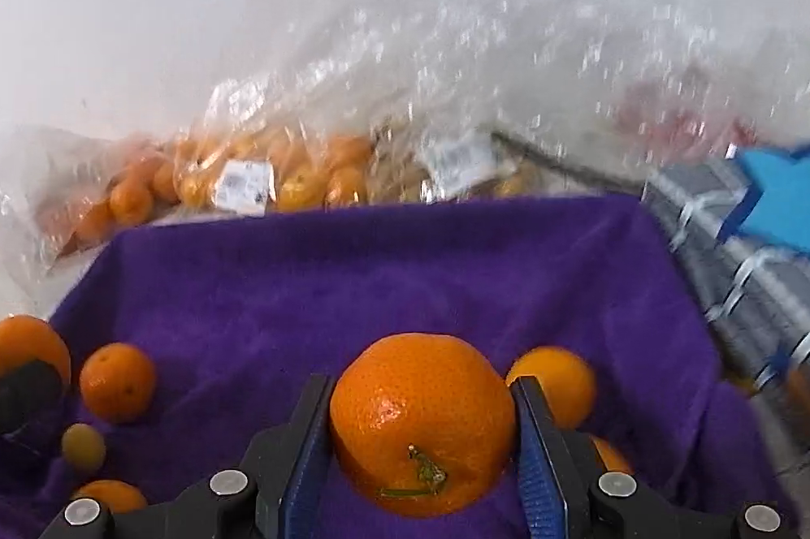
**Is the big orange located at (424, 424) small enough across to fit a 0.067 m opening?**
yes

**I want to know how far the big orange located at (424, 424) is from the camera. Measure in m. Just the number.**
0.092

